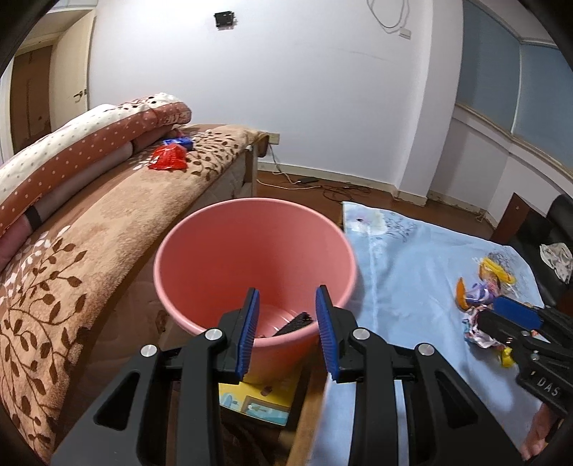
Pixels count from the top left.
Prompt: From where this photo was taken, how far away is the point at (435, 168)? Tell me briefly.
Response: It's 1.40 meters away.

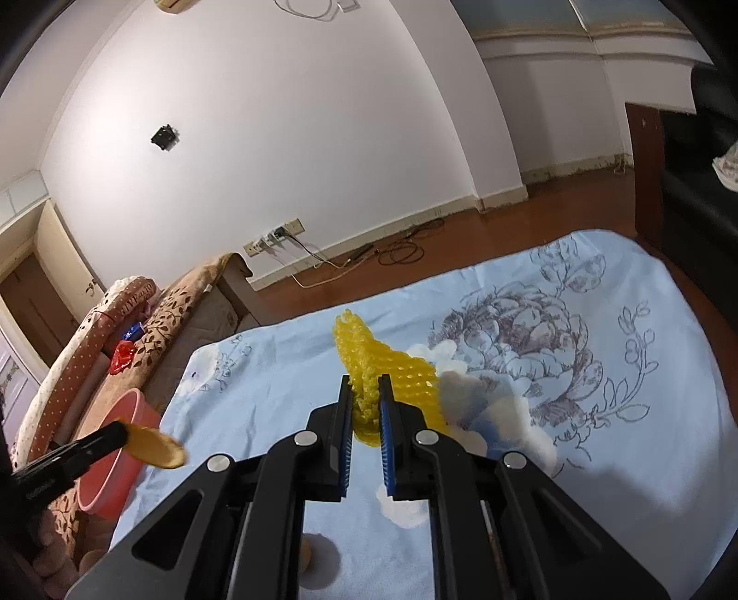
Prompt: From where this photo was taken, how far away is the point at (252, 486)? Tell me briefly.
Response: It's 0.06 meters away.

